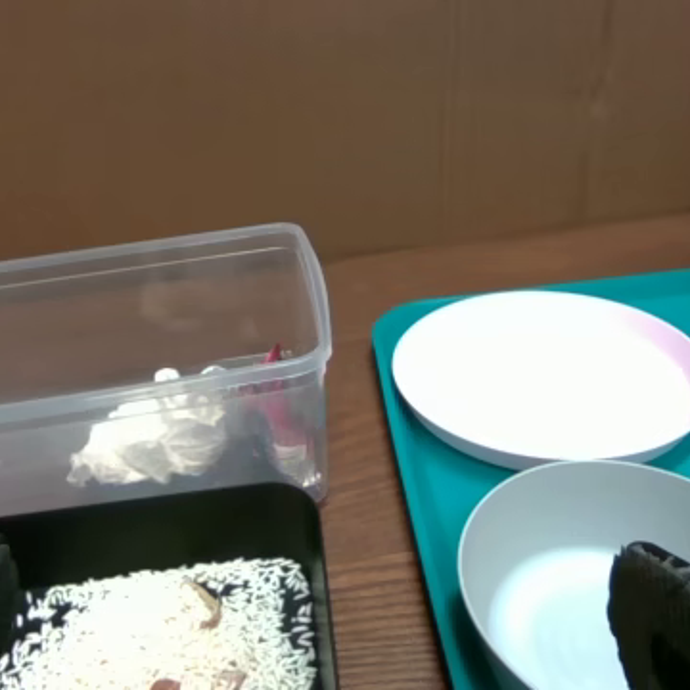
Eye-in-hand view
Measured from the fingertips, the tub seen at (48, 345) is forty centimetres away.
